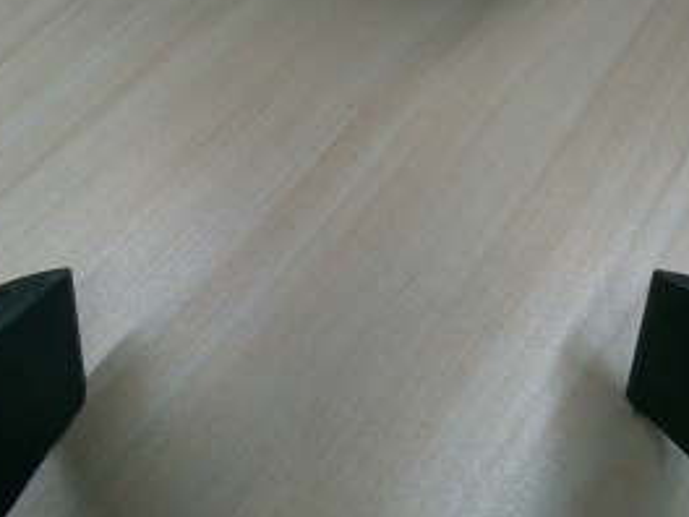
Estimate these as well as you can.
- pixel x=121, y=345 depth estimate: 10.0 cm.
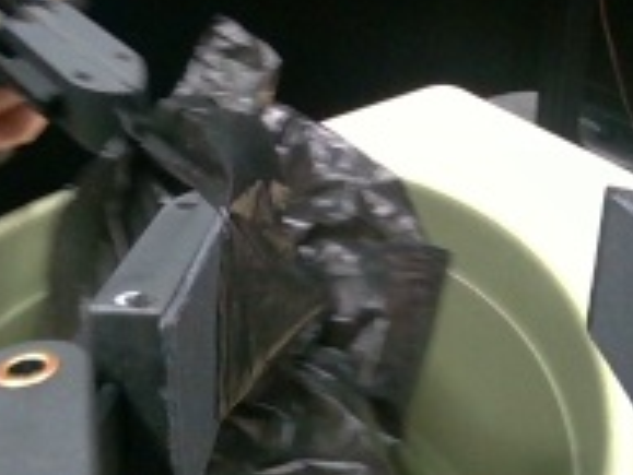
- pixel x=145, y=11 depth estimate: 121.7 cm.
